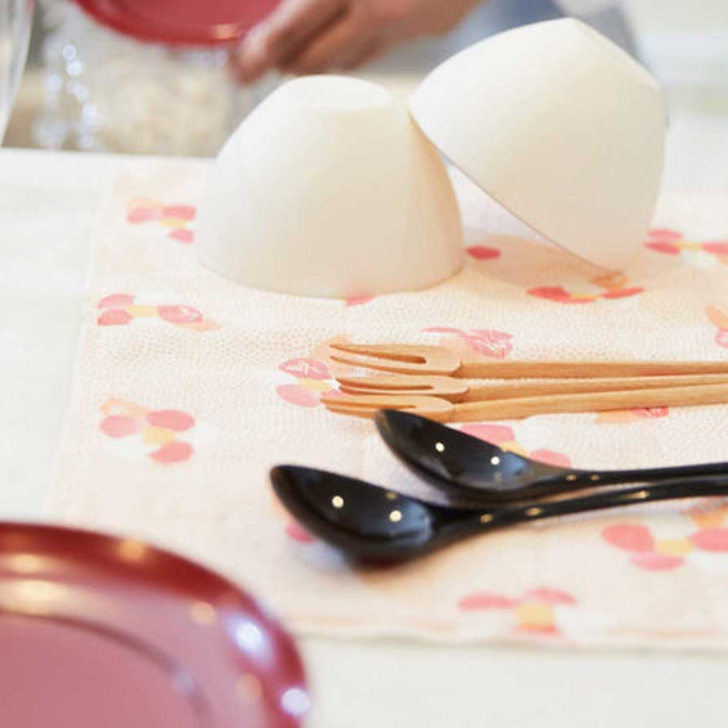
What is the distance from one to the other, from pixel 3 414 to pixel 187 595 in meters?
0.25

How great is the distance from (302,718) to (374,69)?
3.47ft

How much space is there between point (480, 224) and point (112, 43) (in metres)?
0.42

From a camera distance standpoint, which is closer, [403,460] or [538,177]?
[403,460]

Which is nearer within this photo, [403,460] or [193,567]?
[193,567]

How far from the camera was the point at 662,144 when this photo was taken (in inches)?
33.6

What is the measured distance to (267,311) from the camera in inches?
31.4

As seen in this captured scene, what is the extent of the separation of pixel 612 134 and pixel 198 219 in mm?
223

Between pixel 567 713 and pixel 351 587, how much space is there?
9 centimetres

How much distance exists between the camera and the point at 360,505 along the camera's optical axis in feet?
1.95

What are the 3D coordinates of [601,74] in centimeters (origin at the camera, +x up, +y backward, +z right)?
(15, -82, 12)

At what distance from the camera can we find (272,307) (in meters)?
0.81

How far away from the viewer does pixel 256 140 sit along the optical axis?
810 mm

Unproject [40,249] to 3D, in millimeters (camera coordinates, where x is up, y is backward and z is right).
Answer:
(63, -888, -177)

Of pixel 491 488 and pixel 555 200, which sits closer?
pixel 491 488

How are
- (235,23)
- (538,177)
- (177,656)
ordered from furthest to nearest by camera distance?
(235,23) > (538,177) > (177,656)

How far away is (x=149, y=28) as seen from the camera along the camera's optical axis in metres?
1.24

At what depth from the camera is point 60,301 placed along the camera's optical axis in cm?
82

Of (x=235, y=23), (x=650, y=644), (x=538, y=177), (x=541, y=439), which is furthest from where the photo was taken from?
(x=235, y=23)

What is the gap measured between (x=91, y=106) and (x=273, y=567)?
0.72 metres

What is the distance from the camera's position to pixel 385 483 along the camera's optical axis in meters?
0.65

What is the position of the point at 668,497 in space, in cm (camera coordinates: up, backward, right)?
(-5, -63, 12)

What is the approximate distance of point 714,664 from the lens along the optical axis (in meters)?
0.56
